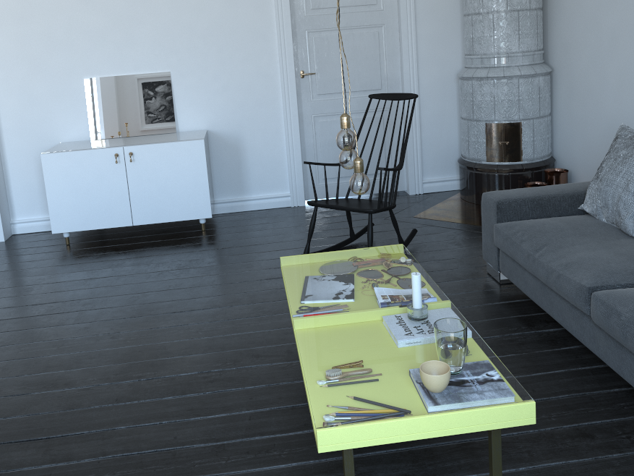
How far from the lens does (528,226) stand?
10.9 ft

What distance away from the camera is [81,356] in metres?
3.14

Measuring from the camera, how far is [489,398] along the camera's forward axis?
10946 mm

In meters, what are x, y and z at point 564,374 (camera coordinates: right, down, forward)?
(1.00, 0.54, 2.71)

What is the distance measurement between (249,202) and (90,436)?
3.14 metres

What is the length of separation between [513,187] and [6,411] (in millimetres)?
3771

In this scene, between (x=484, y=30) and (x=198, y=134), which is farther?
(x=198, y=134)

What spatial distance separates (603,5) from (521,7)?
0.65 meters

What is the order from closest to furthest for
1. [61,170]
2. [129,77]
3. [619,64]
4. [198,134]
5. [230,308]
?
[230,308], [619,64], [61,170], [129,77], [198,134]

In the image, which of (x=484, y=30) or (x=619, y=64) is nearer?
(x=619, y=64)

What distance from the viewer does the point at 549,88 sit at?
4.94 metres

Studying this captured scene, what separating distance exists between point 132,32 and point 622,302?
13.4 ft

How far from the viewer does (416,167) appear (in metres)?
5.55

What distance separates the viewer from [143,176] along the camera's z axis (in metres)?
4.75

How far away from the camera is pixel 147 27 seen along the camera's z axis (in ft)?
16.2

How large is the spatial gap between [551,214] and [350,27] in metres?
2.55

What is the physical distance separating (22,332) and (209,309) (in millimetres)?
985

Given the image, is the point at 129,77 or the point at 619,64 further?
the point at 129,77

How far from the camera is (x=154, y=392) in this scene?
278 cm

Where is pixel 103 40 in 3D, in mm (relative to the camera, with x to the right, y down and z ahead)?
(-1728, -1579, 4934)

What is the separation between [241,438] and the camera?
2.44 meters

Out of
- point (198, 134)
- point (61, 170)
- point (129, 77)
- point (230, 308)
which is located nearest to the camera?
point (230, 308)

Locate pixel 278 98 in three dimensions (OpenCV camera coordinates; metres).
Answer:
(-0.32, -1.17, 5.25)
